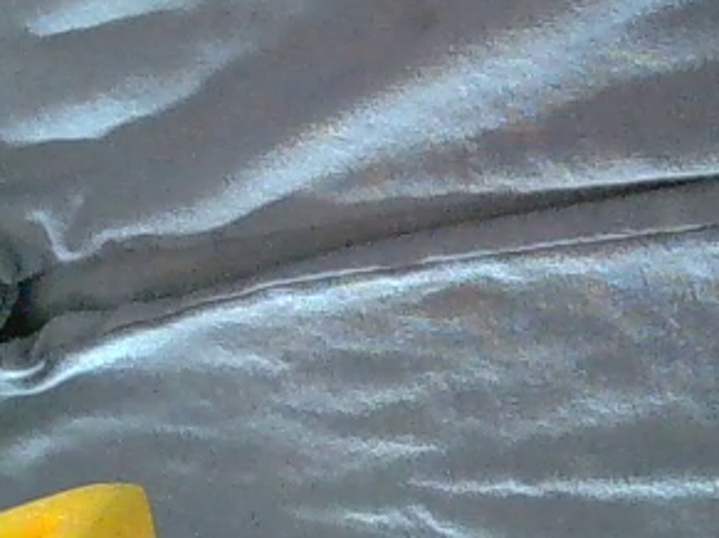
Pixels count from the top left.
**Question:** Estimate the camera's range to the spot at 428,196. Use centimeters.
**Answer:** 23.0

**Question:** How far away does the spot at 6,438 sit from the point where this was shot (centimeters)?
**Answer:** 39.4

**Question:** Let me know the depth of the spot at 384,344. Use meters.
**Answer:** 0.256

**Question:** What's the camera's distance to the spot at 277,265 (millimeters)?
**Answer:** 266

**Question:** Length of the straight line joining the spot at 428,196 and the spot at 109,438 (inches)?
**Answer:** 6.7

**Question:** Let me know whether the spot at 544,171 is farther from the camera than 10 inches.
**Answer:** nope

